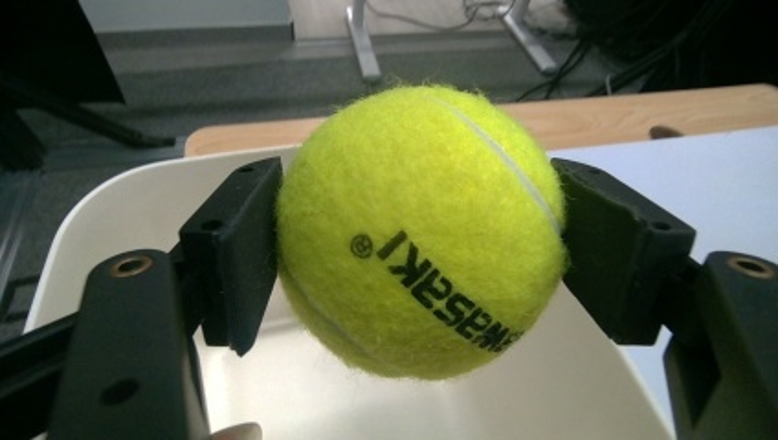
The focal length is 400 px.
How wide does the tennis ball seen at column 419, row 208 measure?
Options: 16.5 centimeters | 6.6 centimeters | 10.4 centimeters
6.6 centimeters
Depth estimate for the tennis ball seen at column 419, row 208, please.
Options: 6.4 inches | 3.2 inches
3.2 inches
